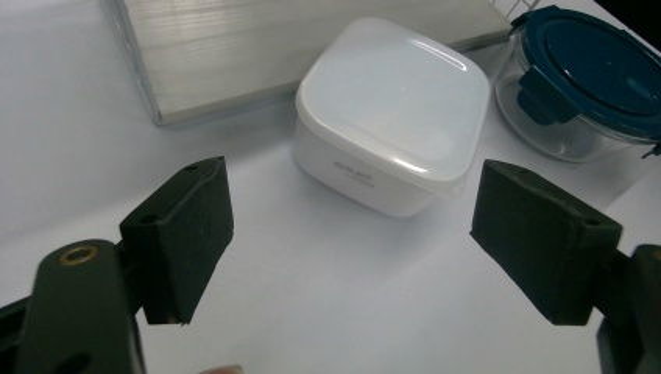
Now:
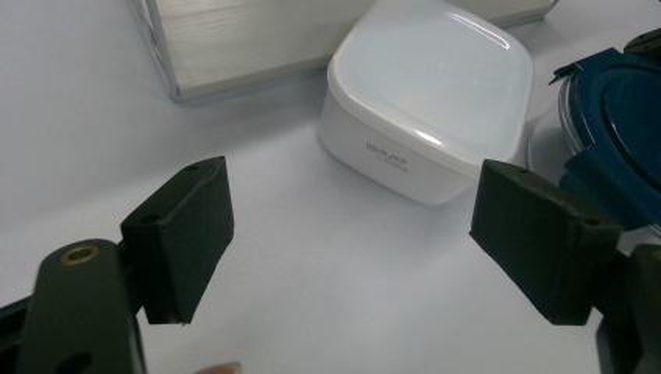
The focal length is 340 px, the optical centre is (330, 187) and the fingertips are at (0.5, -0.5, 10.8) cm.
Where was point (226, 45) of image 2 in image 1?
[206, 73]
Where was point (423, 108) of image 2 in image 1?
[384, 129]
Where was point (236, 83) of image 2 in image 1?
[215, 107]
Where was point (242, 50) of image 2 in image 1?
[221, 77]
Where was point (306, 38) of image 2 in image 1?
[281, 64]
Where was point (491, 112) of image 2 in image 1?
[449, 131]
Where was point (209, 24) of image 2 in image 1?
[190, 53]
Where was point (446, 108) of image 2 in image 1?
[406, 128]
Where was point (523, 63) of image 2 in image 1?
[479, 83]
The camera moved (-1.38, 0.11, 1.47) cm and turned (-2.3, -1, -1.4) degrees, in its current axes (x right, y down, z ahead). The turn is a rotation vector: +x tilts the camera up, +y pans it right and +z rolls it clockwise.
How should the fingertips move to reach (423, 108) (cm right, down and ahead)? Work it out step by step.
Match in image 1: (384, 129)
Lens distortion: small
Without the rotation = (384, 129) rotated by (2.3, 1, 1.4) degrees = (392, 116)
Shift in x = 392 - 423 = -31 px
Pixels from centre = 392 - 330 = 62 px
Depth = (focal length · move right - pixels from centre · move ahead) / shift = (340 · (-1.38) - 62 · 1.47) / (-31) = (-469.2 - 91.14) / (-31) = -560.34 / (-31) = 18.1 cm
Right of the camera = (x - centre x) · depth / focal length = (423 - 330) · 18.1 / 340 = 5.0 cm
Down from the camera = (y - centre y) · depth / focal length = (108 - 187) · 18.1 / 340 = -4.2 cm
Offset = (right, down, depth) - fingertips = (5.0, -4.2, 18.1) - (0.5, -0.5, 10.8) = (4.5, -3.7, 7.3) cm
Between the fingers? no
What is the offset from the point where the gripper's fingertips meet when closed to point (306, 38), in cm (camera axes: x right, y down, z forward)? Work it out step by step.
Match in image 1: (281, 64)
Lens distortion: small
Without the rotation = (281, 64) rotated by (2.3, 1, 1.4) degrees = (290, 48)
Shift in x = 290 - 306 = -16 px
Pixels from centre = 290 - 330 = -40 px
Depth = (focal length · move right - pixels from centre · move ahead) / shift = (340 · (-1.38) - (-40) · 1.47) / (-16) = (-469.2 - (-58.8)) / (-16) = -410.4 / (-16) = 25.6 cm
Right of the camera = (x - centre x) · depth / focal length = (306 - 330) · 25.6 / 340 = -1.8 cm
Down from the camera = (y - centre y) · depth / focal length = (38 - 187) · 25.6 / 340 = -11.2 cm
Offset = (right, down, depth) - fingertips = (-1.8, -11.2, 25.6) - (0.5, -0.5, 10.8) = (-2.3, -10.7, 14.8) cm
Between the fingers? no
